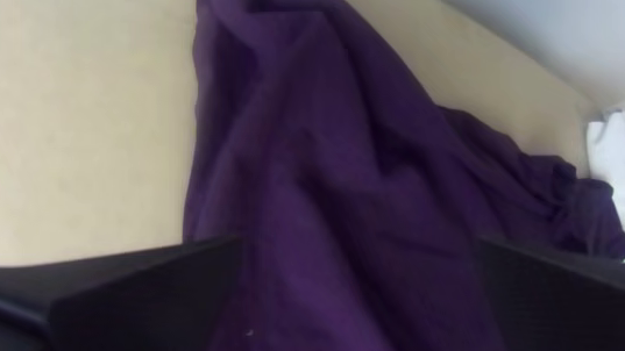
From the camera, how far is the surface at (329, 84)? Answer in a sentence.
In this image, the depth of the surface at (329, 84) is roughly 235mm.
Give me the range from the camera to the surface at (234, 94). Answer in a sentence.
The surface at (234, 94) appears at a camera distance of 227mm.
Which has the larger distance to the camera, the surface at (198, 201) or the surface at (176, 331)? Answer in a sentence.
Between the surface at (176, 331) and the surface at (198, 201), the one that lies farther from the camera is the surface at (198, 201).
